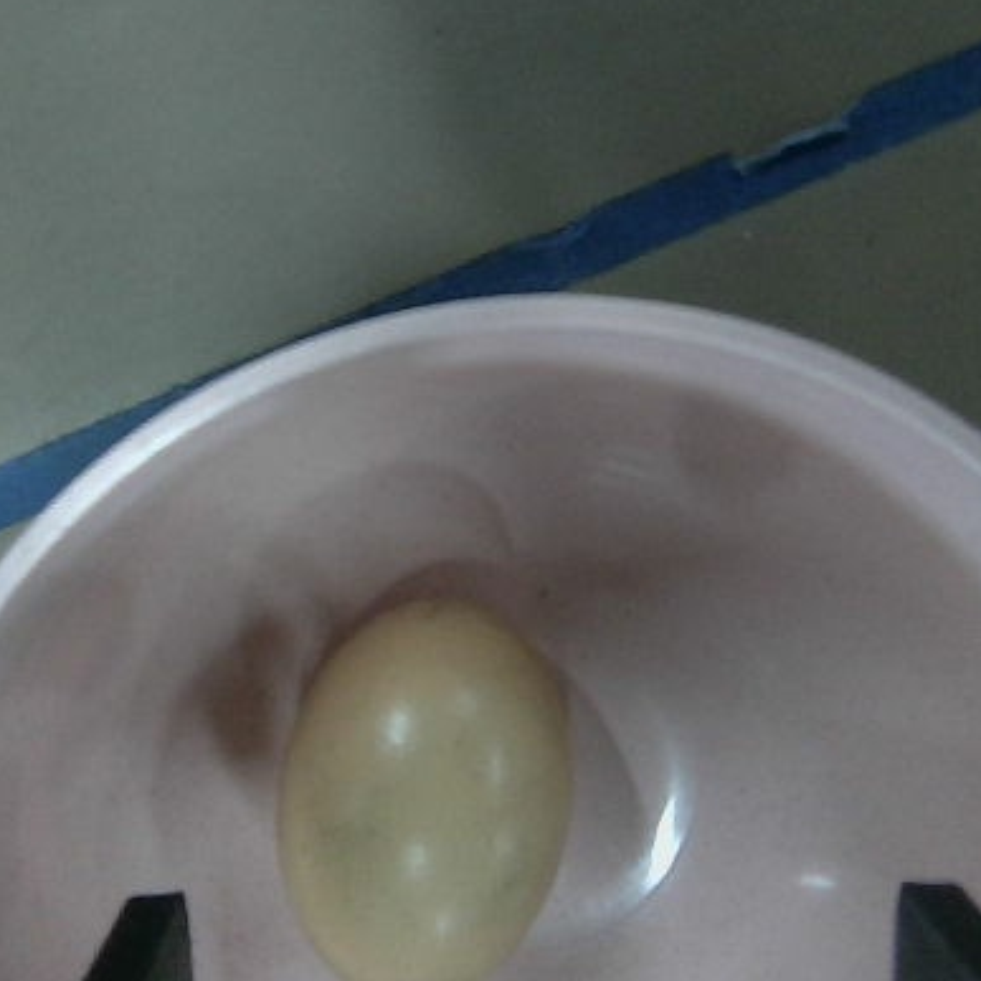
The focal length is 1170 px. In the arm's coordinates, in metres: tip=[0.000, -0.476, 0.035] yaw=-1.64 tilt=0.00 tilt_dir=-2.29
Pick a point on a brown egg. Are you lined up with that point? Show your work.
Brown egg: pixel (427, 799)
Where the gripper would land: (530, 904)
Offset right in the picture: about -0.014 m
Offset up in the picture: about 0.016 m
Picture right, in the arm's axes = (cos(yaw), sin(yaw)) = (cos(-1.64), sin(-1.64)) = (-0.069, -0.998)
Picture up, in the arm's axes = (-sin(yaw), cos(yaw)) = (0.998, -0.069)
Move = offset right * picture right + offset up * picture up = -0.014 * (-0.069, -0.998) + 0.016 * (0.998, -0.069) = (0.017, 0.013) m
Target = tip + move = (0.000, -0.476) + (0.017, 0.013) = (0.017, -0.463) m
Distance to move = sqrt(0.017^2 + 0.013^2) = 0.021 m
Lined up (within 0.02 m)? 0.021 >= 0.02, so no
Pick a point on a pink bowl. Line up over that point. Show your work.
Pink bowl: pixel (842, 548)
Where the gripper would land: (530, 904)
Offset right in the picture: about 0.047 m
Offset up in the picture: about 0.048 m
Picture right, in the arm's axes = (cos(yaw), sin(yaw)) = (cos(-1.64), sin(-1.64)) = (-0.069, -0.998)
Picture up, in the arm's axes = (-sin(yaw), cos(yaw)) = (0.998, -0.069)
Move = offset right * picture right + offset up * picture up = 0.047 * (-0.069, -0.998) + 0.048 * (0.998, -0.069) = (0.045, -0.050) m
Target = tip + move = (0.000, -0.476) + (0.045, -0.050) = (0.045, -0.526) m
Distance to move = sqrt(0.045^2 + (-0.050)^2) = 0.067 m
Lined up before moving (within 0.02 m)? 0.067 >= 0.02, so no
